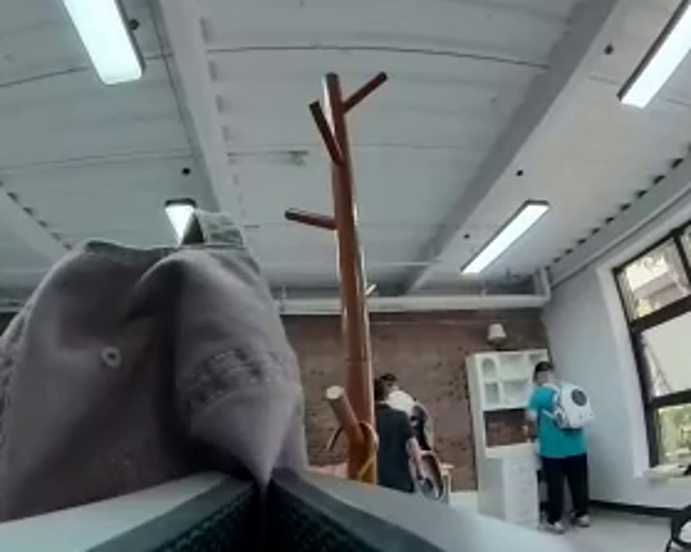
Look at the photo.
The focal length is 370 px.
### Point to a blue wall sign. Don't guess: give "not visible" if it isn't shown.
not visible

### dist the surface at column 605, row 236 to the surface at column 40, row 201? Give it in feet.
About 18.1 ft.

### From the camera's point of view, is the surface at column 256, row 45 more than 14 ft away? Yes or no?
No.

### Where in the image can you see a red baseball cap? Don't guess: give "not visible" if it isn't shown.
not visible

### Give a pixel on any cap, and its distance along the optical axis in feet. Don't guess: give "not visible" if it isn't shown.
column 125, row 382, 0.3 ft

